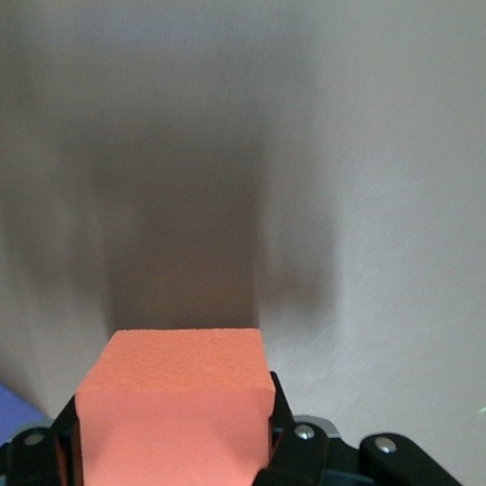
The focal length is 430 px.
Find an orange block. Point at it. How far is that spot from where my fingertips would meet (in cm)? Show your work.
Where the fingertips would meet: at (181, 390), depth ≈ 16.4 cm
Orange block: at (174, 410), depth ≈ 12.5 cm
Forward = object depth - fingertip depth = 12.5 - 16.4 = -3.9 cm
Right of the fingertips ≈ 0.0 cm
Down from the fingertips ≈ -0.8 cm
Straight-line distance = √(forward² + right² + down²) = √((-3.9)² + 0.0² + (-0.8)²) = 4.0 cm
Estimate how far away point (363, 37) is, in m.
0.17
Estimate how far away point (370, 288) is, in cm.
18.2
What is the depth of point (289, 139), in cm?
17.9
